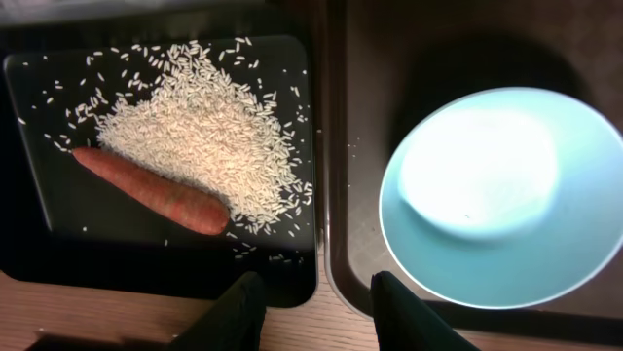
> Tell me whether point (322, 257) is closer to the camera than point (177, 315). Reply YES or NO.
YES
> What depth does the camera see point (547, 259) at? Give it in mm.
179
> Between point (577, 231) and point (291, 292), which is at greater depth?
point (291, 292)
> What depth does the camera see point (466, 184) at? Give it in mm.
203
> What depth would a depth sensor at the camera report for point (384, 144)? Give it in mm.
207
> Give the 3D distance separating point (547, 259) and point (466, 184). Give it in mm.
60
> Straight-line distance, point (322, 257) to point (177, 315)? Give it in mm.
155
> Distance between point (291, 292) and point (384, 144) please
Give it in mm.
121
